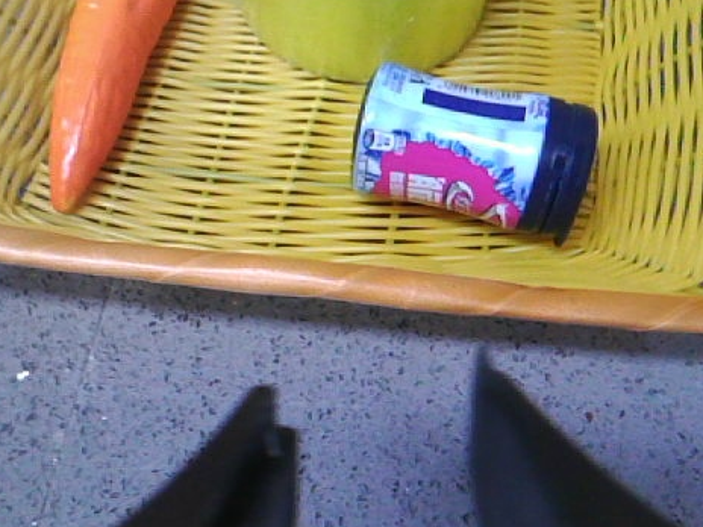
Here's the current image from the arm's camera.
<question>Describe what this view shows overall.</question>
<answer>A yellow woven basket with an orange-brown rim holds an orange carrot-like object, a small container lying on its side and a yellow-green object cut off by the top edge. The basket rests on a speckled grey surface. Two blurry dark gripper fingers reach in from the bottom.</answer>
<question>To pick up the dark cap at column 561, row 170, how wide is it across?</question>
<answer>Approx. 17 mm</answer>
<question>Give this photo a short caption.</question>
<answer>Gripper approaching a yellow woven basket</answer>
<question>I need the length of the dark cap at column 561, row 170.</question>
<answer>Approx. 44 mm</answer>
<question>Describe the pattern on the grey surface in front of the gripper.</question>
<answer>It is covered in small, scattered dark specks.</answer>
